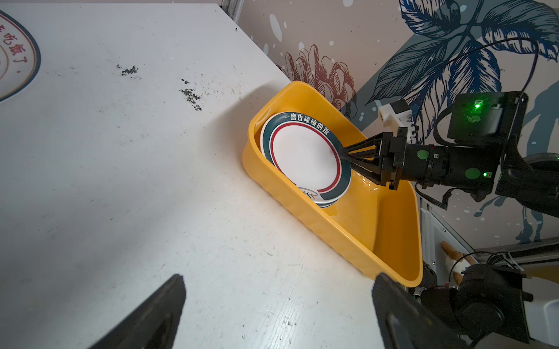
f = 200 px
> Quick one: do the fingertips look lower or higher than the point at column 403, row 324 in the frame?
higher
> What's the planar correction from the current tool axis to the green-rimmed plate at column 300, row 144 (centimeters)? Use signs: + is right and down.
(4.6, 3.8)
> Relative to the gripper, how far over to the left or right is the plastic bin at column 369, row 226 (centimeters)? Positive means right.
19.7
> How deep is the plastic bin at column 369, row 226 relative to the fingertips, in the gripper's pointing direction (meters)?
0.257
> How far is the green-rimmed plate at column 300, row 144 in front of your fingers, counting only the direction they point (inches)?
11.5
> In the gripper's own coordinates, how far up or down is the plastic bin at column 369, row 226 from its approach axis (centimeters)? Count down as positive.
19.6
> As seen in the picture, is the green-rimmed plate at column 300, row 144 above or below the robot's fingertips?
above
